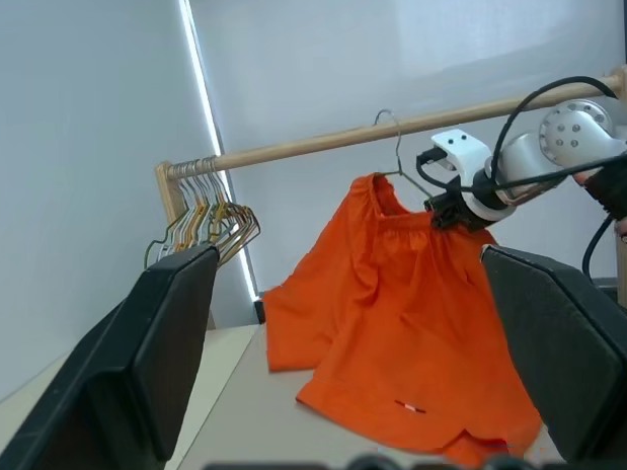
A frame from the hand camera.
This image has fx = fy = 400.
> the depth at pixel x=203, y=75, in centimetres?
104.1 cm
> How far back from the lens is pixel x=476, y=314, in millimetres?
504 mm
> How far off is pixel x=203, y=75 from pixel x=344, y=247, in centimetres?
69.2 cm
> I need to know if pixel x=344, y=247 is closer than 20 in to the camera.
no
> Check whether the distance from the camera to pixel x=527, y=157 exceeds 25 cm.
yes
